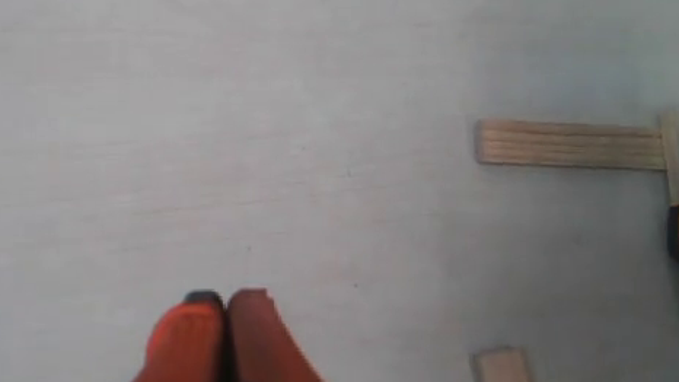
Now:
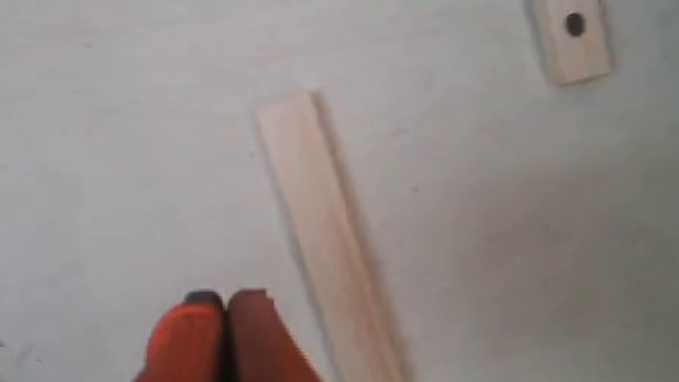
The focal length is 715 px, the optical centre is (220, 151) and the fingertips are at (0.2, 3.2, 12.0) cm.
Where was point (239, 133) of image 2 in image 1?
[464, 374]
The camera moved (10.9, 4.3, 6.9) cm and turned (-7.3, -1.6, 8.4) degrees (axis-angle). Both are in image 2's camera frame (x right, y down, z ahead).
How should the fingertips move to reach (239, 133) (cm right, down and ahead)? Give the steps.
In image 1: (464, 374)
Lens distortion: small
Without the rotation = (464, 374) rotated by (7.3, 1.6, -8.4) degrees = (502, 241)
Disparity in x = 502 - 239 = 263 px
Pixels from centre = 502 - 220 = 282 px
Depth = (focal length * move right - pixels from centre * move ahead) / disparity = (715 * 10.9 - 282 * 6.9) / 263 = (7793.5 - 1945.8) / 263 = 5847.7 / 263 = 22.2 cm
Right of the camera = (x - centre x) * depth / focal length = (239 - 220) * 22.2 / 715 = 0.6 cm
Down from the camera = (y - centre y) * depth / focal length = (133 - 151) * 22.2 / 715 = -0.6 cm
From the fingertips = (right, down, depth) - fingertips = (0.6, -0.6, 22.2) - (0.2, 3.2, 12.0) = (0.4, -3.8, 10.2) cm
Between the fingers? no
